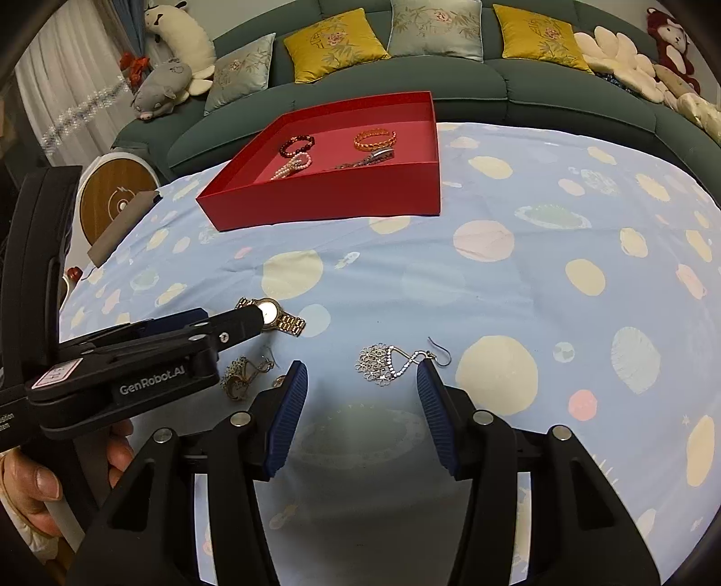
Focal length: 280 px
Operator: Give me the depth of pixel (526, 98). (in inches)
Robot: 22.9 in.
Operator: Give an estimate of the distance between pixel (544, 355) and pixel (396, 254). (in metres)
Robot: 0.123 m.
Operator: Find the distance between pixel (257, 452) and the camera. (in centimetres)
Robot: 6.6 cm.
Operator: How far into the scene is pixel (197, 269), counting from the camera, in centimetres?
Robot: 25.1 cm.
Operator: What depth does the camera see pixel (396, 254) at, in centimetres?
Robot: 19.9 cm.
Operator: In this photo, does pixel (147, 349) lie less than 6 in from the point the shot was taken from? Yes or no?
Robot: Yes.
